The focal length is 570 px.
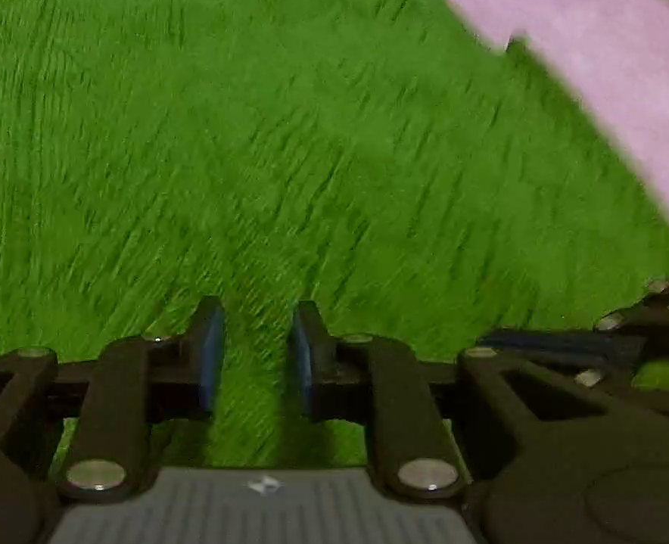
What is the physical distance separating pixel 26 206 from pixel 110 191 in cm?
3.1

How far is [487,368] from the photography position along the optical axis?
0.319 feet

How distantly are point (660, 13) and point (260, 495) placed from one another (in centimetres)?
108.7

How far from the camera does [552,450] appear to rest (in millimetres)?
70

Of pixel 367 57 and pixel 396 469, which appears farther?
pixel 367 57

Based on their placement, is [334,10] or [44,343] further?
[334,10]

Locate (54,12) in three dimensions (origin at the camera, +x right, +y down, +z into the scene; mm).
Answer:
(-144, -132, 244)

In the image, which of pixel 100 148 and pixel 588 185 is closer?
pixel 100 148

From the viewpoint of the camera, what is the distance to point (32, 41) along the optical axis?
22.6 centimetres

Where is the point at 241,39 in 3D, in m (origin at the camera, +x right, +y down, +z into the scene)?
(-0.049, -0.124, 0.282)

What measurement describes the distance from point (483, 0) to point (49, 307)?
0.505m

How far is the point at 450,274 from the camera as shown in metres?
0.223

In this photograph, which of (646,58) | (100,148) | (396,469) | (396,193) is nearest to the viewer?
(396,469)

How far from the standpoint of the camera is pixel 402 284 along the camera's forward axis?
0.692 feet

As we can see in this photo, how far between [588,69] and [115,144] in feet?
1.531

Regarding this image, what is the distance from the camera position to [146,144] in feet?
0.685

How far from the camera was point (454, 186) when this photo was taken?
259mm

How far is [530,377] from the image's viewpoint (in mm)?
94

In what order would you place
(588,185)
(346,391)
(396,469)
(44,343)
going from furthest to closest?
1. (588,185)
2. (44,343)
3. (346,391)
4. (396,469)

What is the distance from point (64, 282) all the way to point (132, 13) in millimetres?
177

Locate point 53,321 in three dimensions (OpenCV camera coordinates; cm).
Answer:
(-8.4, 1.7, 15.6)

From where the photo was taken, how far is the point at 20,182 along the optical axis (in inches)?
6.96

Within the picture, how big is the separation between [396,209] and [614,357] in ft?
0.354
